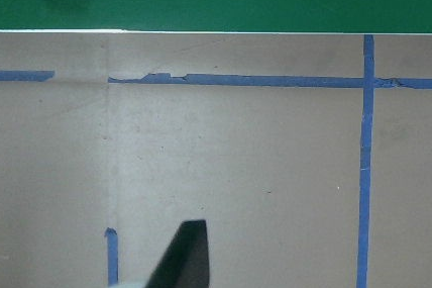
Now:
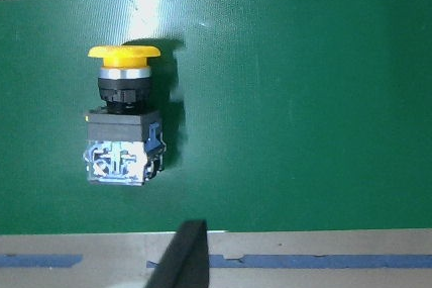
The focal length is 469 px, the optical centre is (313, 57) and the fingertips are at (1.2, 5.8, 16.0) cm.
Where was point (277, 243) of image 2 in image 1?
[213, 65]
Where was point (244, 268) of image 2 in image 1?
[187, 84]
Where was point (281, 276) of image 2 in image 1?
[215, 90]
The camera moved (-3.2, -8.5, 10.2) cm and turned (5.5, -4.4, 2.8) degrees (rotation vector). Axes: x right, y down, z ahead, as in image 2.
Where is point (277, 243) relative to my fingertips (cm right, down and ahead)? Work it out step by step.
Same point in image 1: (213, 65)
Lens distortion: small
Without the rotation = (213, 65) rotated by (-5.5, 4.4, -2.8) degrees = (251, 114)
Shift in y = 114 - 243 = -129 px
Pixels from centre = 114 - 57 = 57 px
Depth = (focal length · move down - pixels from centre · move ahead) / shift = (469 · (-8.5) - 57 · 10.2) / (-129) = (-3986.5 - 581.4) / (-129) = -4567.9 / (-129) = 35.4 cm
Right of the camera = (x - centre x) · depth / focal length = (277 - 313) · 35.4 / 469 = -2.7 cm
Down from the camera = (y - centre y) · depth / focal length = (243 - 57) · 35.4 / 469 = 14.0 cm
From the fingertips = (right, down, depth) - fingertips = (-2.7, 14.0, 35.4) - (1.2, 5.8, 16.0) = (-3.9, 8.2, 19.4) cm
Would the fingertips close on that exact spot? no
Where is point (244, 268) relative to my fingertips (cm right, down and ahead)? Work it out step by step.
Same point in image 1: (187, 84)
Lens distortion: small
Without the rotation = (187, 84) rotated by (-5.5, 4.4, -2.8) degrees = (226, 134)
Shift in y = 134 - 268 = -134 px
Pixels from centre = 134 - 57 = 77 px
Depth = (focal length · move down - pixels from centre · move ahead) / shift = (469 · (-8.5) - 77 · 10.2) / (-134) = (-3986.5 - 785.4) / (-134) = -4771.9 / (-134) = 35.6 cm
Right of the camera = (x - centre x) · depth / focal length = (244 - 313) · 35.6 / 469 = -5.2 cm
Down from the camera = (y - centre y) · depth / focal length = (268 - 57) · 35.6 / 469 = 16.0 cm
From the fingertips = (right, down, depth) - fingertips = (-5.2, 16.0, 35.6) - (1.2, 5.8, 16.0) = (-6.4, 10.2, 19.6) cm
Would the fingertips close on that exact spot? no
